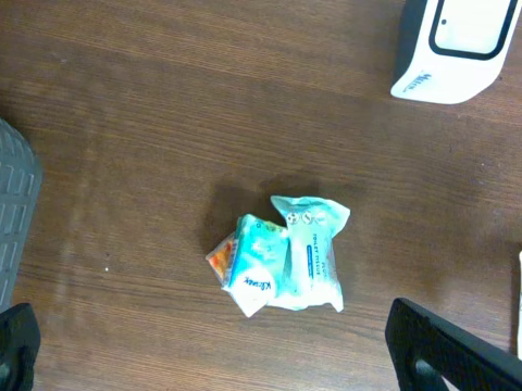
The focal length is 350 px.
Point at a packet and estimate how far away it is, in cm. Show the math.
Position in the image: (317, 216)
Endpoints: (307, 307), (310, 197)
Size in pixels = √((310 - 307)² + (307 - 197)²) = 110 px
Actual size ≈ 11.0 cm
Depth = focal length × actual size / size in pixels = 350 × 11.0 / 110 = 35.0 cm
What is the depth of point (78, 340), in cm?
37.7
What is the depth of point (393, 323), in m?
0.091
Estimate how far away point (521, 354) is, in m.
0.385
